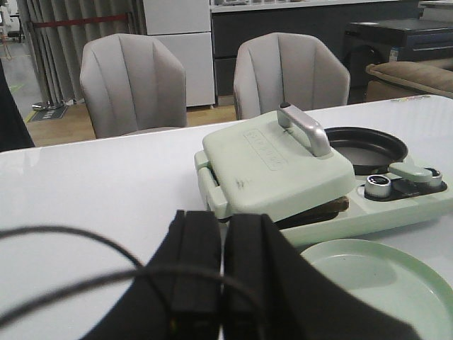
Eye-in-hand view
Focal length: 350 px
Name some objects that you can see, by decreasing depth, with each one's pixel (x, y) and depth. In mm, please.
beige chair: [391, 80]; 1752 mm
beige chair: [130, 83]; 1698 mm
brown cushion: [422, 78]; 1617 mm
beige chair: [272, 69]; 1440 mm
black frying pan: [370, 151]; 629 mm
light green sandwich maker: [282, 164]; 470 mm
light green plate: [393, 282]; 420 mm

